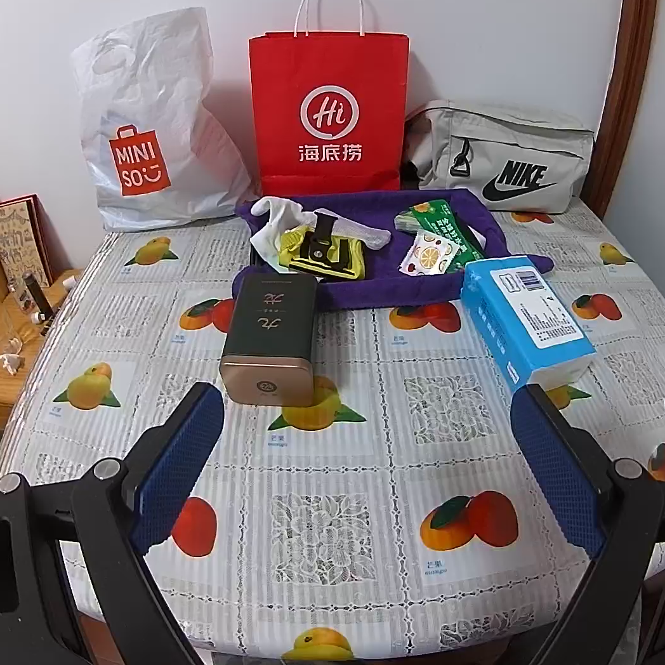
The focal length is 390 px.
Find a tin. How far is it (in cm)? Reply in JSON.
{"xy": [273, 340], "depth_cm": 33.0}
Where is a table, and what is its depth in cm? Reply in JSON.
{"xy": [349, 480], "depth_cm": 29.7}
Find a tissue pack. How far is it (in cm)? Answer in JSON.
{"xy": [525, 322], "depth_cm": 36.7}
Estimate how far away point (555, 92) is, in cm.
66.6
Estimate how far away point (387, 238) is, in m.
0.54
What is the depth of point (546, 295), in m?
0.40
